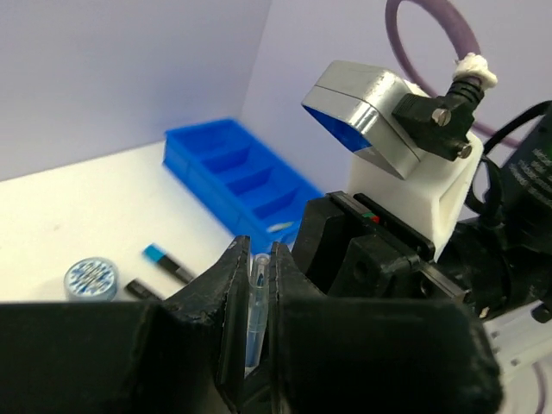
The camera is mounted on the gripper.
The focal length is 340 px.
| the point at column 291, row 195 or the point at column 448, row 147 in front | point at column 448, row 147 |
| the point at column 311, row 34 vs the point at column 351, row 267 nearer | point at column 351, row 267 |
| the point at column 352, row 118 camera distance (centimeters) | 11.2 |
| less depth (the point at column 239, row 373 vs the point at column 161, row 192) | point at column 239, row 373 |
